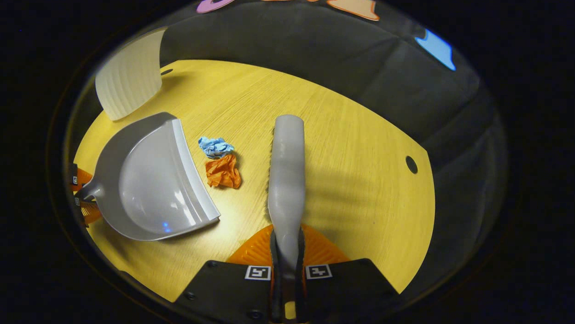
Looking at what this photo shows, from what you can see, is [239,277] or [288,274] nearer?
[239,277]

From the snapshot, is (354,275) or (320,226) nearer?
(354,275)

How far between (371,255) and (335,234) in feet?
0.236

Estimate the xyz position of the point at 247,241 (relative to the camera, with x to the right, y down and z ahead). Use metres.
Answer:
(-0.029, 0.065, 0.093)

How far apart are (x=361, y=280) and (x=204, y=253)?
146 millimetres

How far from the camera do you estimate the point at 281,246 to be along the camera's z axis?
9.4 centimetres

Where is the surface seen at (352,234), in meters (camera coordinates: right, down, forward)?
(0.082, 0.098, 0.154)

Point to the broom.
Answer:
(287,170)

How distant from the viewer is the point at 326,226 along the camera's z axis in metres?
0.154

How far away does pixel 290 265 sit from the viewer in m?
0.084

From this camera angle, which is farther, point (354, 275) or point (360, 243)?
point (360, 243)

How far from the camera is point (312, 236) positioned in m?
0.103

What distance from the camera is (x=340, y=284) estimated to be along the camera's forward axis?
0.145 ft

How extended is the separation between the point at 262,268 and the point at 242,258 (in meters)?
0.019

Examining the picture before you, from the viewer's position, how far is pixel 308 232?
111 mm

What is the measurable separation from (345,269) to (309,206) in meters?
0.107

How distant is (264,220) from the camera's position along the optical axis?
0.146 metres

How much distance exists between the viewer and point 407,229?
172mm
